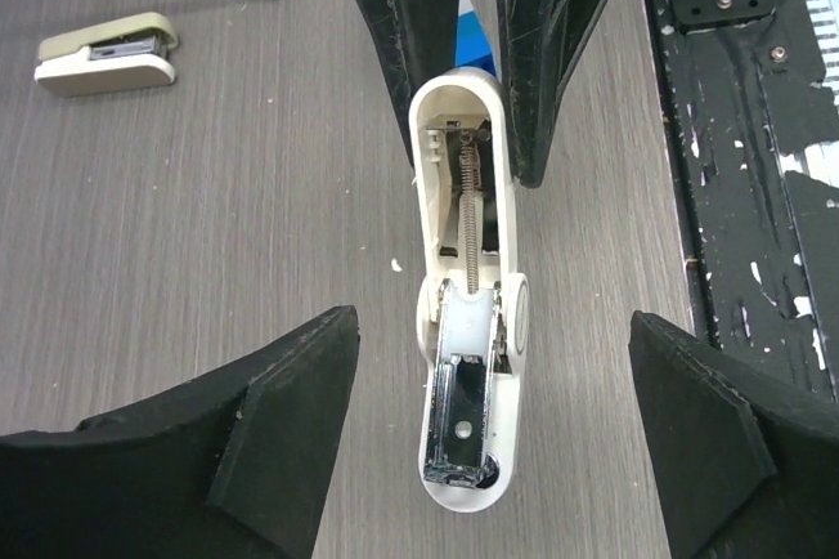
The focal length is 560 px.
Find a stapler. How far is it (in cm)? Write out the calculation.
Pixel: (106, 57)
Edges: (102, 23), (111, 92)
Size in pixels = √((111 − 102)² + (92 − 23)²) = 70 px
Physical size ≈ 5.2 cm
Distance from the camera = focal length × physical size ÷ size in pixels = 560 × 5.2 ÷ 70 = 41.6 cm
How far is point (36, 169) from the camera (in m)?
0.434
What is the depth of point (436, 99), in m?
0.131
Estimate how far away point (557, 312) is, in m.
0.359
